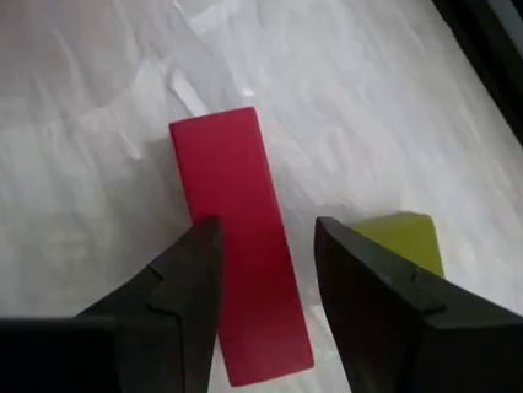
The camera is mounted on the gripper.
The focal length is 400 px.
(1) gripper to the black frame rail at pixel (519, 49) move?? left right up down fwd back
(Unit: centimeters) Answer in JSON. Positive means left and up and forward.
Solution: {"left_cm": -8.1, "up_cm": 4.8, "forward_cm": 3.2}
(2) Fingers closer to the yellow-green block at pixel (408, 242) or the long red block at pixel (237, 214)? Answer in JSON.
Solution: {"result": "long red block"}
